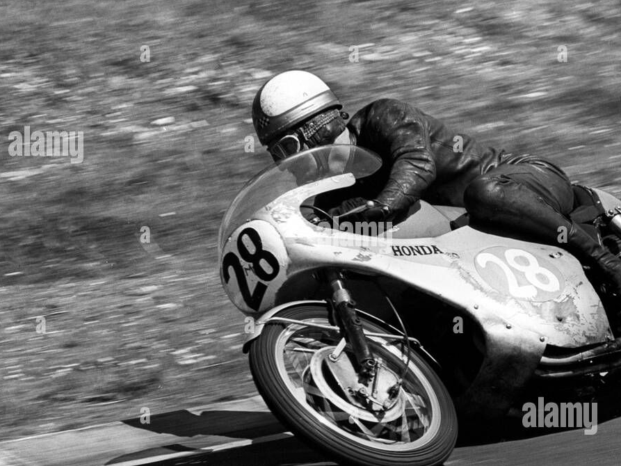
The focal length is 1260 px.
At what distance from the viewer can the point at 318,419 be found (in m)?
4.69

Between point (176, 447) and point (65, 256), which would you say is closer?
point (176, 447)

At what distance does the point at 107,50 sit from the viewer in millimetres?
13320

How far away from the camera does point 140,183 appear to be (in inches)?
436

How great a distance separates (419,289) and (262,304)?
65cm

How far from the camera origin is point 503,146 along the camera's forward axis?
447 inches

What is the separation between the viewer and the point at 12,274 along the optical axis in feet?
32.2

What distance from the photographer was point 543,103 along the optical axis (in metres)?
12.2

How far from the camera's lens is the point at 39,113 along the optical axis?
1232 cm

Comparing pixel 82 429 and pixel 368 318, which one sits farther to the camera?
pixel 82 429

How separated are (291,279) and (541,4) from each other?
996cm

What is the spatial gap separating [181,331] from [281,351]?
351 centimetres

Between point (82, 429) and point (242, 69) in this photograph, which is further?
point (242, 69)

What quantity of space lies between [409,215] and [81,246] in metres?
5.23

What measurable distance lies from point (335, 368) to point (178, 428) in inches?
67.9

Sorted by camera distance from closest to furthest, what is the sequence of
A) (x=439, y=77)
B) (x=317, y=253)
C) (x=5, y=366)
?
(x=317, y=253)
(x=5, y=366)
(x=439, y=77)

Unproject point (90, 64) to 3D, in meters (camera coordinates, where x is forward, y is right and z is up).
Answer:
(13.06, -2.25, 1.73)

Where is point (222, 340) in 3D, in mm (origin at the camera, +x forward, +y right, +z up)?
(8064, -564, -687)

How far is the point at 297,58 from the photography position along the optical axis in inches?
519

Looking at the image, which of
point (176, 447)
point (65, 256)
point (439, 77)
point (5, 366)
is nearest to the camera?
point (176, 447)

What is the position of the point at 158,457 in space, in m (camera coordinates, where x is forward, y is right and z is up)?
(5.93, -0.71, -1.05)

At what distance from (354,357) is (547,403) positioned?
1034 mm

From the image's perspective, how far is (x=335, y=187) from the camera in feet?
17.4
